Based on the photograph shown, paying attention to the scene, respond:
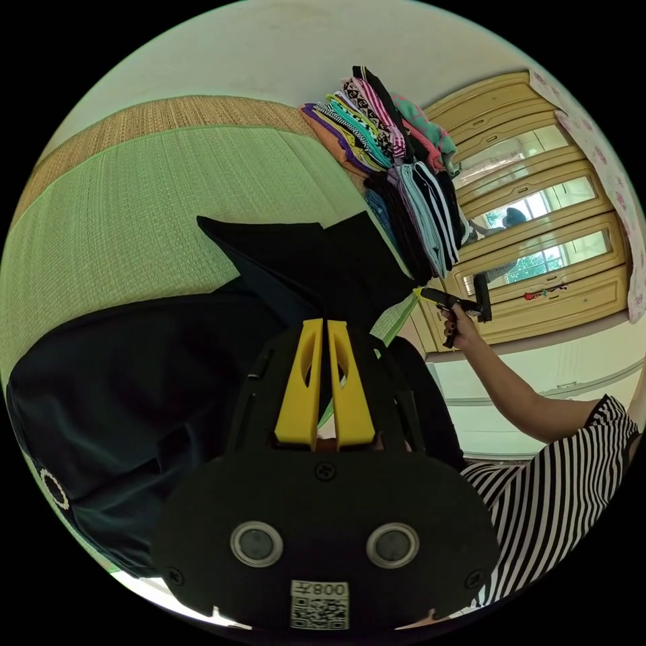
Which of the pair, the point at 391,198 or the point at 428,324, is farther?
the point at 428,324

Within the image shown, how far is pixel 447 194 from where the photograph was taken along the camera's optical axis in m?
0.709

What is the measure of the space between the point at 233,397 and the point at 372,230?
59.9 cm

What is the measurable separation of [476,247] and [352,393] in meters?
1.657

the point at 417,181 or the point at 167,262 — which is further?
the point at 417,181

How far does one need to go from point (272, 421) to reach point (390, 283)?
552 millimetres

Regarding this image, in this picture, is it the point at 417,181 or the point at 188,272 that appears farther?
the point at 417,181

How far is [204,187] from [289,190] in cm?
21.2

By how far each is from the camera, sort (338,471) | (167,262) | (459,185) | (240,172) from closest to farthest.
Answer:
(338,471)
(167,262)
(240,172)
(459,185)

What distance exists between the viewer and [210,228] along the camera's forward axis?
27.1 cm

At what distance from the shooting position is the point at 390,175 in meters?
0.502

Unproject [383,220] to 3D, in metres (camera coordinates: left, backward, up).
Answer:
(-0.213, -0.610, 0.396)

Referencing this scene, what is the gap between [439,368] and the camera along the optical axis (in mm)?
1788

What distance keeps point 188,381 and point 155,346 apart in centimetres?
6.3

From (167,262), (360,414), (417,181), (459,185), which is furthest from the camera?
(459,185)

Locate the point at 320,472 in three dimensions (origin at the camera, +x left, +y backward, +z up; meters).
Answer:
(0.001, -0.049, -0.045)

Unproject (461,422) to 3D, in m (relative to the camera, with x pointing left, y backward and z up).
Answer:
(-1.778, -1.887, -1.219)

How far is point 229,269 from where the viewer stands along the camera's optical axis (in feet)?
0.958

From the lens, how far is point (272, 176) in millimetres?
374

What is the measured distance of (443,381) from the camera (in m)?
1.839

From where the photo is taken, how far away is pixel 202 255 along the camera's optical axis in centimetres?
26.5

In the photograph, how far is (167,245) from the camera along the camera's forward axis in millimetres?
228

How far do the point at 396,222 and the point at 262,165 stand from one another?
472 millimetres
